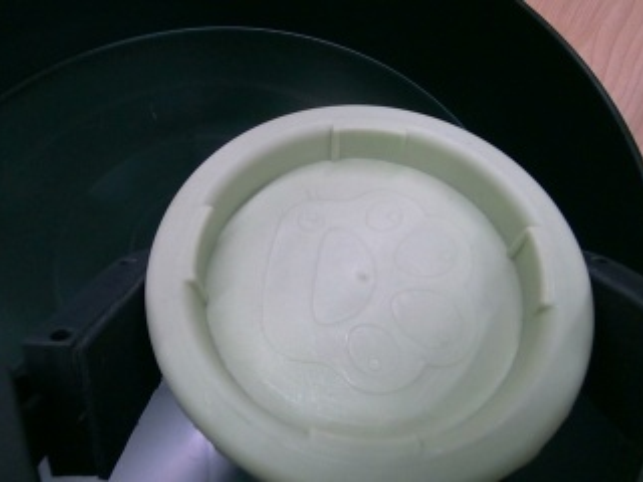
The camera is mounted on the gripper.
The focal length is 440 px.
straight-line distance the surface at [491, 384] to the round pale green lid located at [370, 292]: 2.6 centimetres.
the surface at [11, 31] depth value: 20.0 centimetres.
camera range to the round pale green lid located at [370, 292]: 8.2 centimetres.
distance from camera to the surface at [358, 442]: 6.2 centimetres.
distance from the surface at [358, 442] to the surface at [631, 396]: 4.7 centimetres.
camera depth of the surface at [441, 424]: 7.1 centimetres.
